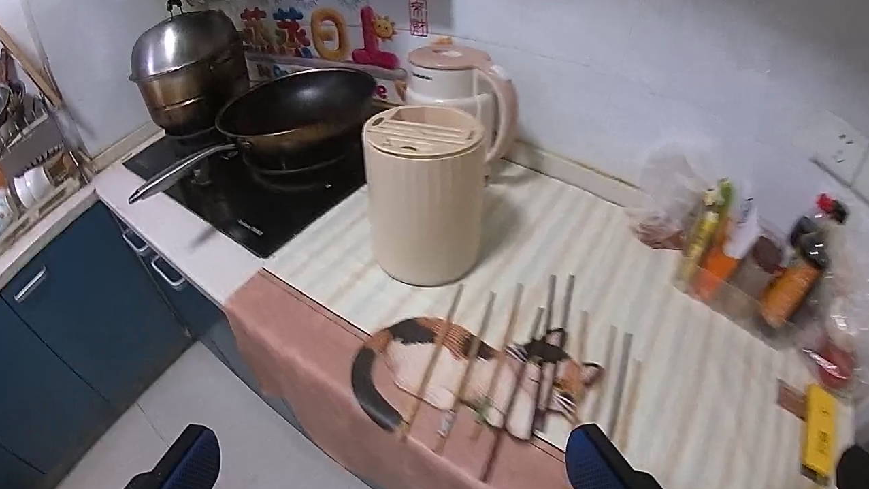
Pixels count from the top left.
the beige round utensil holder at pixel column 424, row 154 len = 24 cm
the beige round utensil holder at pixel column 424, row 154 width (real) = 14 cm
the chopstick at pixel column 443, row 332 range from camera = 52 cm
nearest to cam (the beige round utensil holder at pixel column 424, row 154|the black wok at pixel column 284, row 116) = the beige round utensil holder
